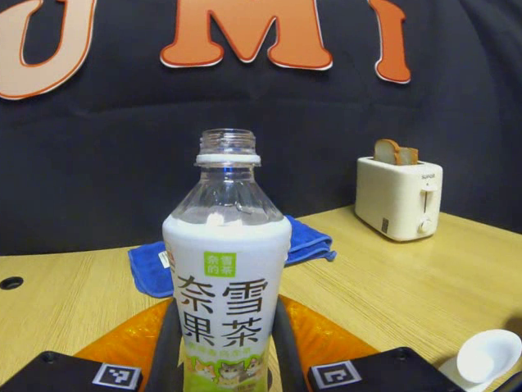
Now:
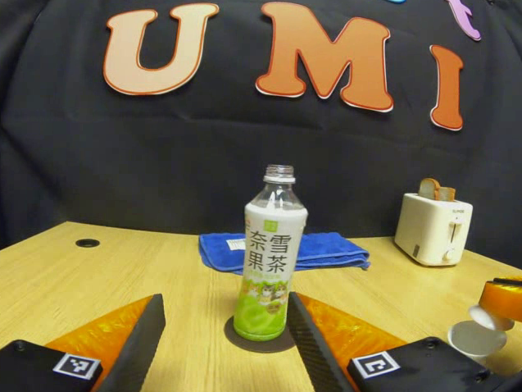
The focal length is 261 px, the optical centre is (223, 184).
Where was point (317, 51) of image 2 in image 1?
[234, 9]
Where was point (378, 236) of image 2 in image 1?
[334, 208]
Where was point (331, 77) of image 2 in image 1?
[254, 37]
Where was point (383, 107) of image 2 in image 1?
[320, 65]
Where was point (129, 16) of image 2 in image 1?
[13, 11]
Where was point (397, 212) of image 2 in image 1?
[352, 180]
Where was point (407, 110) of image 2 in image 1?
[349, 65]
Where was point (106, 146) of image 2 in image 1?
[7, 163]
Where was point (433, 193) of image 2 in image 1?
[392, 155]
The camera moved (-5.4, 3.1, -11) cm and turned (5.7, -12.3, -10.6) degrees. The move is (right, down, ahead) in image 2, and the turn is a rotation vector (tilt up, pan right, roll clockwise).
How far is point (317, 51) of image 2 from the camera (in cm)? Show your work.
Match in image 1: (234, 9)
Lens distortion: too large to triangulate
Depth by eye ≈ 61.2 cm
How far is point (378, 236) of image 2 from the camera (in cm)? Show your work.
Match in image 1: (334, 208)
Lens distortion: too large to triangulate
Depth by eye ≈ 69.2 cm
